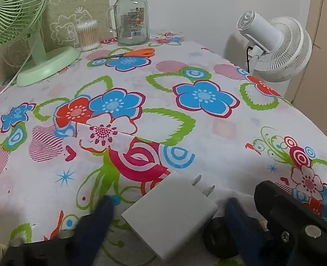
Measured from the camera, the white plug-in charger located at x=170, y=221 is 9.2 centimeters away.
In this image, the depth of the flowered tablecloth located at x=195, y=127 is roughly 18.0 centimeters.
The estimated depth of the surface at x=102, y=232 from the camera is 8.4 centimeters.
Of the cotton-swab tub located at x=89, y=34 and the surface at x=284, y=173, the camera is farther from the cotton-swab tub located at x=89, y=34.
Of the surface at x=214, y=221 and the surface at x=213, y=27, the more distant from the viewpoint is the surface at x=213, y=27.
Depth-wise, of the surface at x=116, y=124 and the surface at x=145, y=183, the nearer is the surface at x=145, y=183.
The distance from the camera to the surface at x=61, y=19 is 37.2 centimeters.
